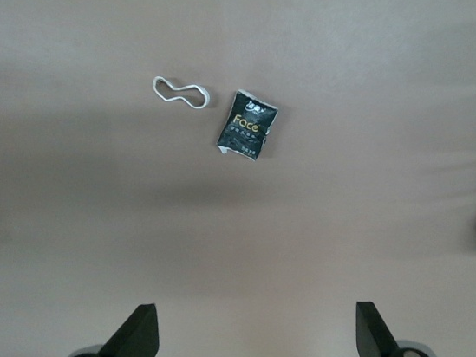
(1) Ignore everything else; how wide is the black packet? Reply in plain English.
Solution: The width across the black packet works out to 2.1 in.
